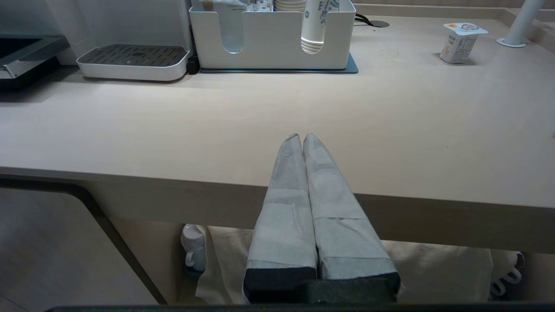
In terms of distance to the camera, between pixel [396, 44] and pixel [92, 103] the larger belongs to pixel [396, 44].
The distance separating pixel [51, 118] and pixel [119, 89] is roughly eleven centimetres.
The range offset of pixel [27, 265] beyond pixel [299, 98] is eight centimetres.
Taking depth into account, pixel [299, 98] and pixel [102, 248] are forty-one centimetres apart.
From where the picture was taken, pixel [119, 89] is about forty-nine centimetres away.
